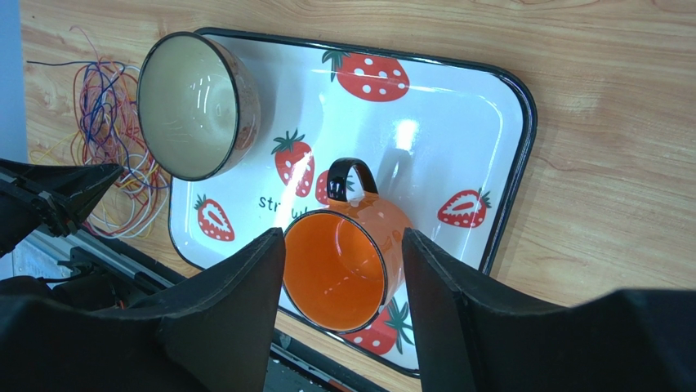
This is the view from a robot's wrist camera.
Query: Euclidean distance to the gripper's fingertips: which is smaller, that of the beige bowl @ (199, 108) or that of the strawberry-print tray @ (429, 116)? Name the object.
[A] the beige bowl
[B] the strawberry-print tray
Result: B
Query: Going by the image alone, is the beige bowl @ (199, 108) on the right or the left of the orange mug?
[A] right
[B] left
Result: B
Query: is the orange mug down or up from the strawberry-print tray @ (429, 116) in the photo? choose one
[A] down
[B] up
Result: A
